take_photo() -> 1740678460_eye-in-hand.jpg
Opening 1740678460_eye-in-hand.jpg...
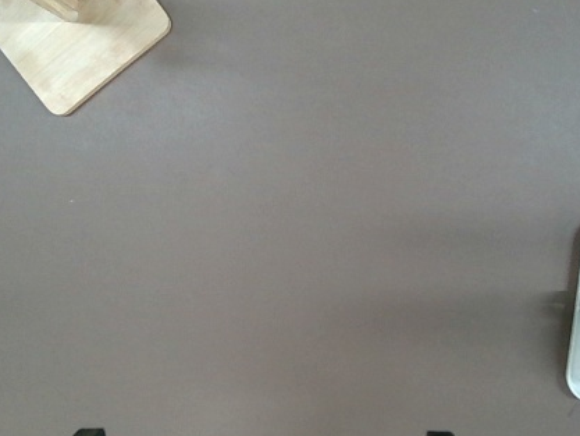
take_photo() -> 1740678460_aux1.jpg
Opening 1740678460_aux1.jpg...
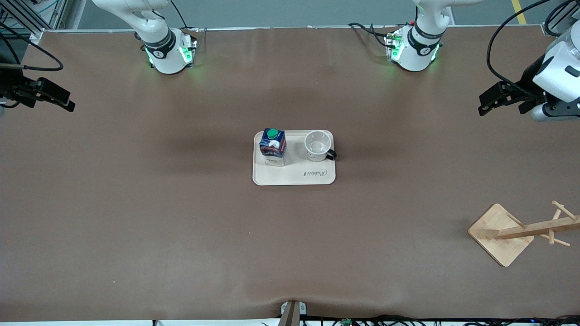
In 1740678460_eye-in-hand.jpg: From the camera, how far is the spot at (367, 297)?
23.9 inches
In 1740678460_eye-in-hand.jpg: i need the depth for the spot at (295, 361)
24.2 inches
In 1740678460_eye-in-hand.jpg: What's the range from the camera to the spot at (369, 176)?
23.3 inches
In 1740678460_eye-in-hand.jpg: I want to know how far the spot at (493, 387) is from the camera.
24.1 inches
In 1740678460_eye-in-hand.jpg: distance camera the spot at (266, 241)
23.7 inches
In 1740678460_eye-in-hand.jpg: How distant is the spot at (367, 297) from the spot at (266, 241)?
5.2 inches
